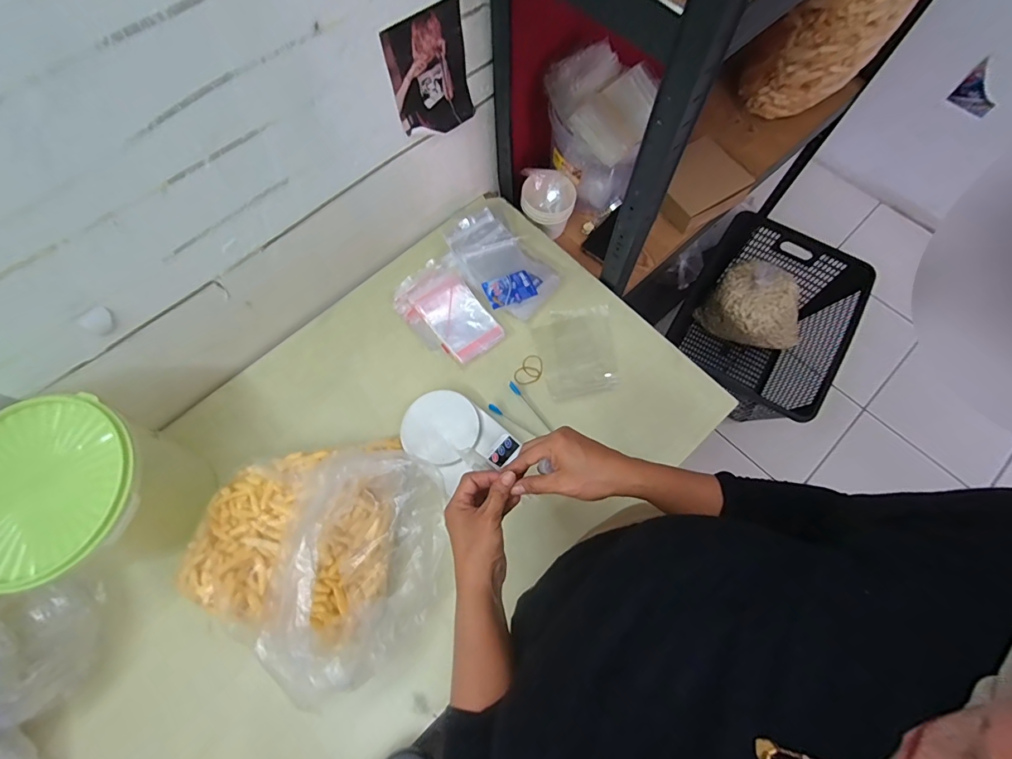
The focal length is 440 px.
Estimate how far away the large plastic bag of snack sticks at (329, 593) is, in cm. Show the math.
Endpoints: (440, 475), (257, 659)
Real size ≈ 33.3 cm
Apparent size = √((440 − 257)² + (659 − 475)²) = 260 px
Distance = focal length × real size ÷ apparent size = 440 × 33.3 ÷ 260 = 56.4 cm
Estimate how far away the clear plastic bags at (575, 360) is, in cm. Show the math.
Endpoints: (567, 310), (585, 396)
Real size ≈ 14.8 cm
Apparent size = √((585 − 567)² + (396 − 310)²) = 88 px
Distance = focal length × real size ÷ apparent size = 440 × 14.8 ÷ 88 = 74.0 cm
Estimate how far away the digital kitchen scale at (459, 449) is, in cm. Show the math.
Endpoints: (424, 394), (498, 468)
Real size ≈ 16.2 cm
Apparent size = √((498 − 424)² + (468 − 394)²) = 105 px
Distance = focal length × real size ÷ apparent size = 440 × 16.2 ÷ 105 = 67.9 cm
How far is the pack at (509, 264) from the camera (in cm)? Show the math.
Endpoints: (455, 225), (540, 307)
Real size ≈ 21.0 cm
Apparent size = √((540 − 455)² + (307 − 225)²) = 118 px
Distance = focal length × real size ÷ apparent size = 440 × 21.0 ÷ 118 = 78.3 cm
